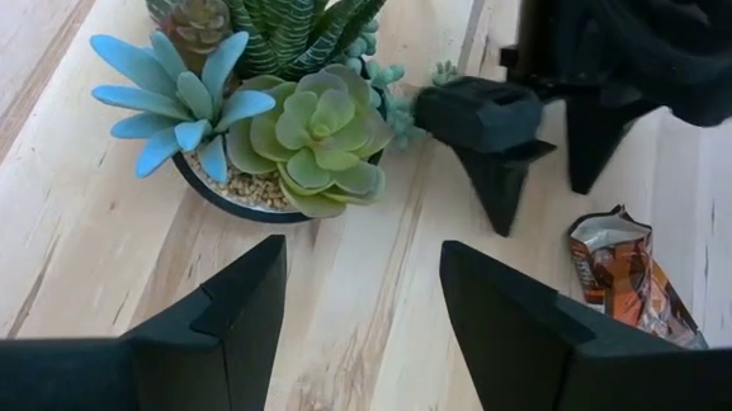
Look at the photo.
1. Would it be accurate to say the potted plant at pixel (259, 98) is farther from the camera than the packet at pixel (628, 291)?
no
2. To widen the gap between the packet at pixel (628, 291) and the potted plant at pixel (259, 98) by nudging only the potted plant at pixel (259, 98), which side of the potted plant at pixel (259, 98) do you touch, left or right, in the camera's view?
right
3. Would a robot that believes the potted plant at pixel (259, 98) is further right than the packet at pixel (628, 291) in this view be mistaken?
yes
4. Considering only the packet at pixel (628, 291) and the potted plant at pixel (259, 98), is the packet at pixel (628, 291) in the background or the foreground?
the background
